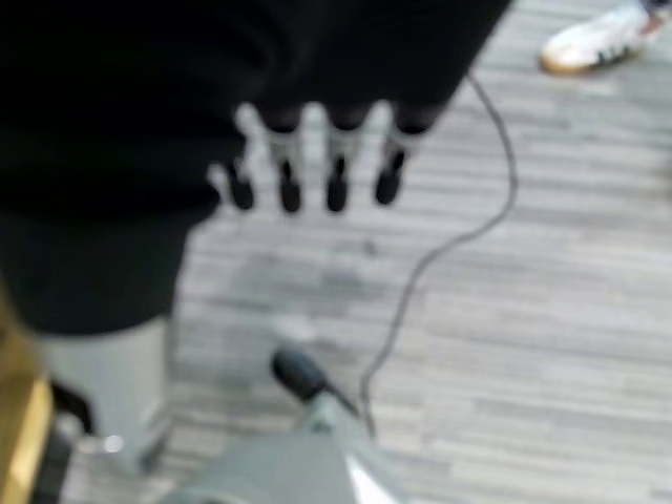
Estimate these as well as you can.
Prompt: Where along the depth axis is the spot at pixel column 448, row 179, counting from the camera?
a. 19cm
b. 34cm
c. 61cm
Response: c

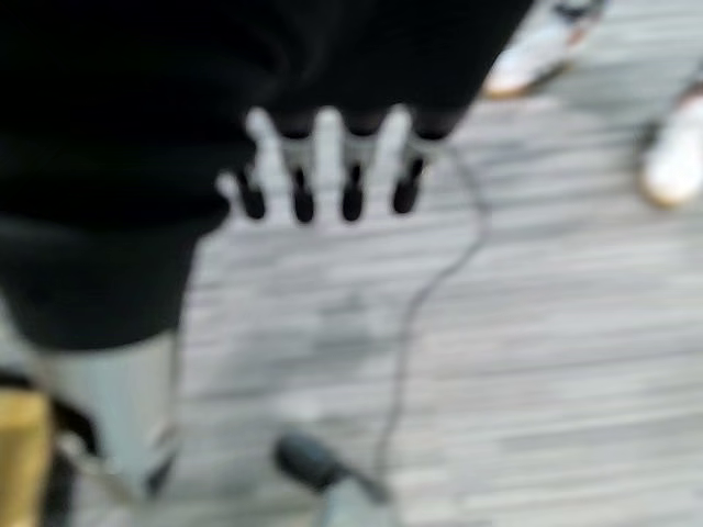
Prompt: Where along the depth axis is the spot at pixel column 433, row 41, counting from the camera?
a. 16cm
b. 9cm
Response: b

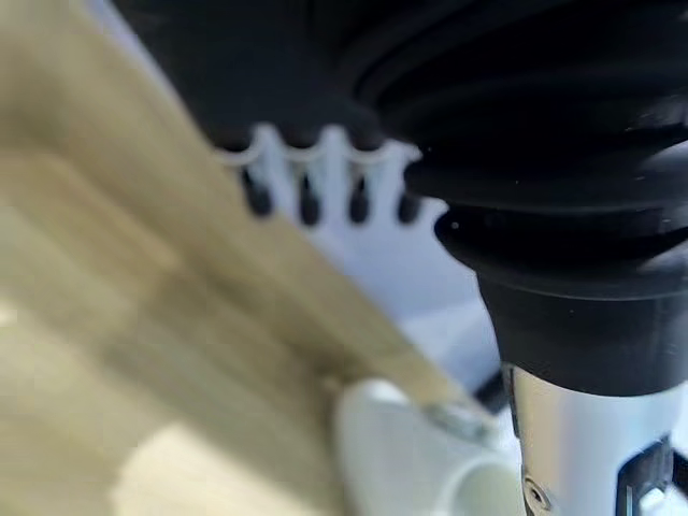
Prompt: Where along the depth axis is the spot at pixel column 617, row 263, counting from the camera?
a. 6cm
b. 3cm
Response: a

